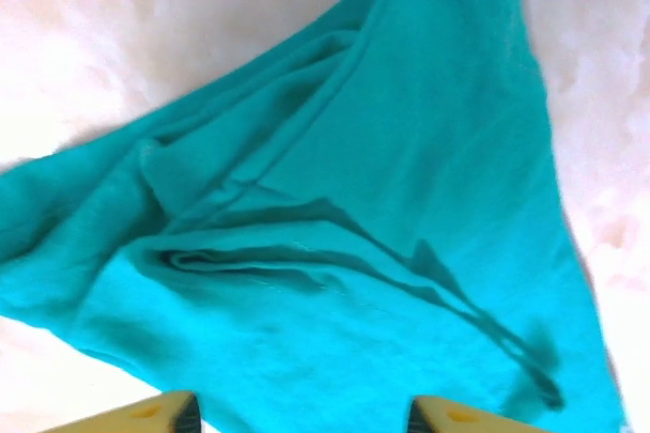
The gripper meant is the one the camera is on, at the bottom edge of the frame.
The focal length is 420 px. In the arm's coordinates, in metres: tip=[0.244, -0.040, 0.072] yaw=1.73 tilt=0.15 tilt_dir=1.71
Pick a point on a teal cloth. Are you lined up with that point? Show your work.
Teal cloth: at (323, 241)
Spot straight below the gripper: (279, 291)
Error right in the picture ≈ 0.015 m
Error up in the picture ≈ 0.018 m
Picture right, in the arm's axes = (cos(yaw), sin(yaw)) = (cos(1.73), sin(1.73)) = (-0.159, 0.987)
Picture up, in the arm's axes = (-sin(yaw), cos(yaw)) = (-0.987, -0.159)
Move = error right · picture right + error up · picture up = 0.015 · (-0.159, 0.987) + 0.018 · (-0.987, -0.159) = (-0.020, 0.012) m
Target = tip + move = (0.244, -0.040) + (-0.020, 0.012) = (0.224, -0.028) m
Length of the move = √((-0.020)² + 0.012²) = 0.023 m
Lined up (within 0.02 m)? 0.023 ≥ 0.02, so no
